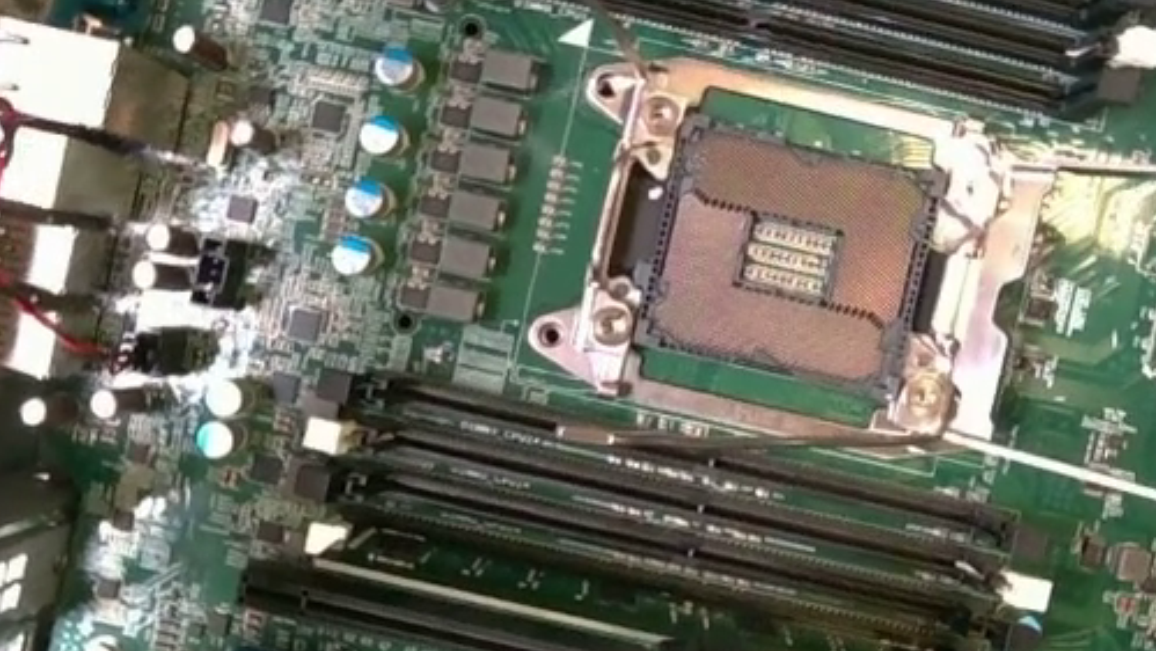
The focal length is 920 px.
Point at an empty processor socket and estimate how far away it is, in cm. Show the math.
Location: (784, 260)
Edges: (662, 228), (918, 285)
Span in the image = sqrt((918 - 662)**2 + (285 - 228)**2) = 262 px
True span ~ 5.8 cm
Depth = focal length * true span / span in the image = 920 * 5.8 / 262 = 20.4 cm
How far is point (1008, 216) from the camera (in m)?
0.194
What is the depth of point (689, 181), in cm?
20.0
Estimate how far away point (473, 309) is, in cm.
19.5
